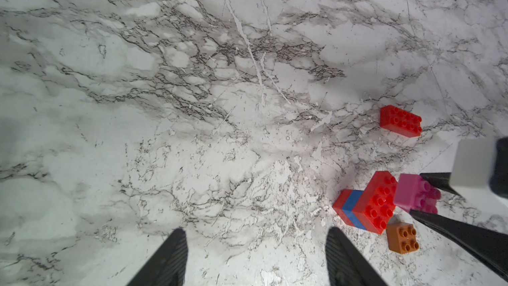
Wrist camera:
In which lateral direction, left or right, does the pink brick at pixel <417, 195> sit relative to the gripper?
Easy: right.
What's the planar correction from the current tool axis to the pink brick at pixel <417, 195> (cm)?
Go 14.6 cm right and 6.6 cm down.
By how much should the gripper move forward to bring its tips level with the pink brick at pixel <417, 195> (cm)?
8.5 cm more.
